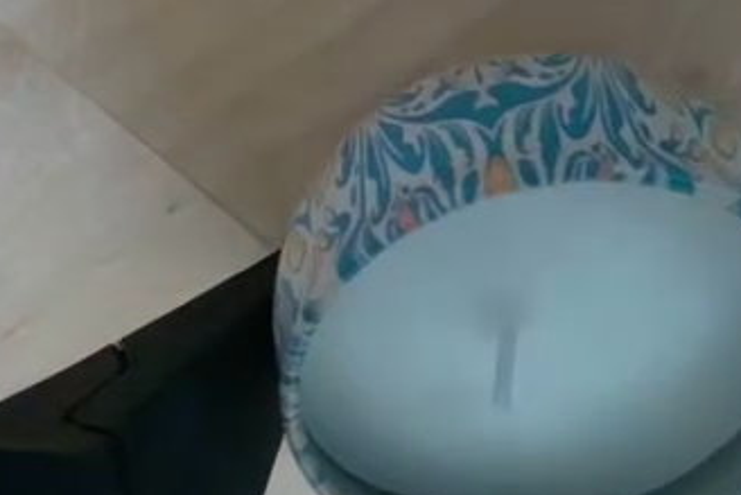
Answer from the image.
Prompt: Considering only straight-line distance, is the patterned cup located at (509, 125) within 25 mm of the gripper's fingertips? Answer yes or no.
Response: no

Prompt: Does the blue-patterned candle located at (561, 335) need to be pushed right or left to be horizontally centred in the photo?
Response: left

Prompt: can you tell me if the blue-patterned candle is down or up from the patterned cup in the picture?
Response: down

